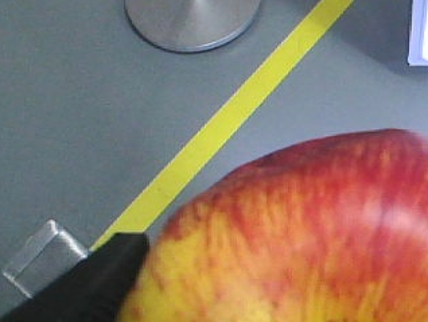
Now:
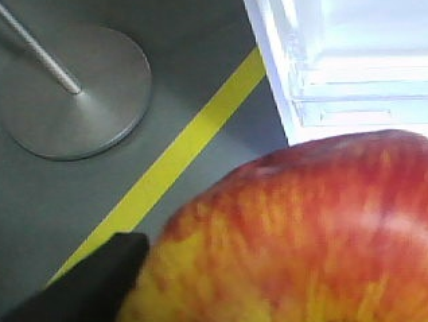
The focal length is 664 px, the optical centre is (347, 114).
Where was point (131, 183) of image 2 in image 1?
[247, 75]
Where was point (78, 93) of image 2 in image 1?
out of view
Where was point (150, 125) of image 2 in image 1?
[262, 26]
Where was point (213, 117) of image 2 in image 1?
[320, 20]
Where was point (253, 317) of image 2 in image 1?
moved
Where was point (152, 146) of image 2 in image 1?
[265, 43]
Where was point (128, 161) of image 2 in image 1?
[244, 55]
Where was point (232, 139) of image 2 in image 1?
[337, 41]
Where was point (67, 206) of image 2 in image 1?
[190, 93]
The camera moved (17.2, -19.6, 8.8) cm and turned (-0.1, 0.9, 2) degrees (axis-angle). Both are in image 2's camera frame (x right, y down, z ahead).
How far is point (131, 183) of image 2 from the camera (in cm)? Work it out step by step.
Match in image 1: (247, 75)
Lens distortion: small
Without the rotation = (247, 75) rotated by (0.1, -0.9, -2) degrees = (235, 77)
Parallax in y = 77 - 183 = -106 px
Pixels from centre = 77 - 114 = -37 px
Depth = (focal length * move down - pixels from centre * move ahead) / parallax = (664 * (-19.6) - (-37) * 8.8) / (-106) = (-13014.4 - (-325.6)) / (-106) = -12688.8 / (-106) = 119.7 cm
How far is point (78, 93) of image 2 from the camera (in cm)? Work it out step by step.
Match in image 1: out of view, so can't triangulate
Depth by eye ~ 124.9 cm
